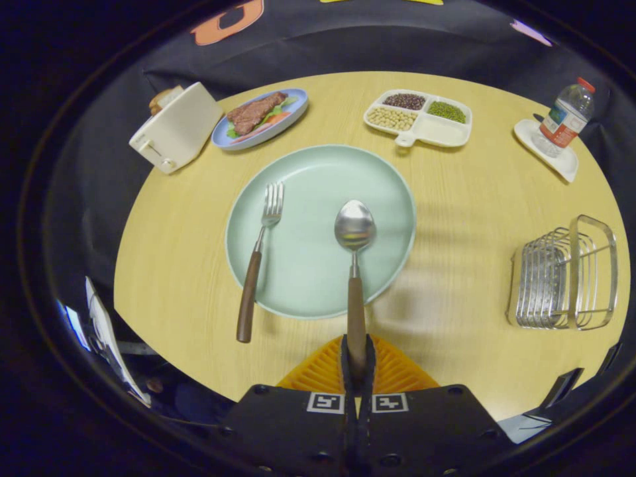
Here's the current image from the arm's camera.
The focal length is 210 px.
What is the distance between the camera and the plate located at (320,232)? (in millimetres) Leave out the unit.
226
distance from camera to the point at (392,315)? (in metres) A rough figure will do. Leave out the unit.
0.18
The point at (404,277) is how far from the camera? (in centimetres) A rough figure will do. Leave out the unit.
19
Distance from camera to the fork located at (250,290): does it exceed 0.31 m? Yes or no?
No
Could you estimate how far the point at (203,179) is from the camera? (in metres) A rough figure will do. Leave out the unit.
0.34
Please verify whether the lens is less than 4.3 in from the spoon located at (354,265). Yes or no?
No
